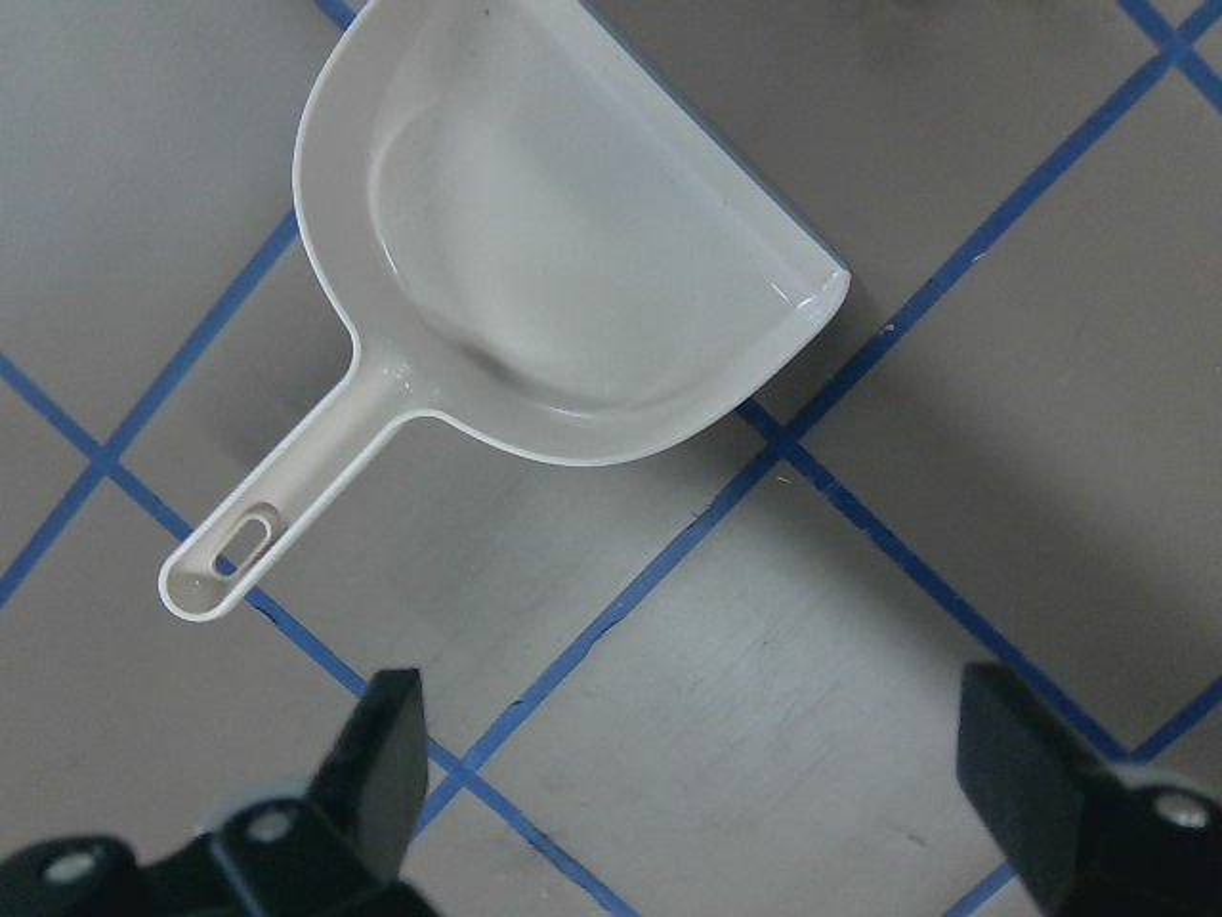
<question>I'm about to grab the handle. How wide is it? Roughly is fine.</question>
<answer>3 cm</answer>
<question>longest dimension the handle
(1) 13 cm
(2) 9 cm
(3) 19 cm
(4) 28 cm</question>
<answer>(1)</answer>
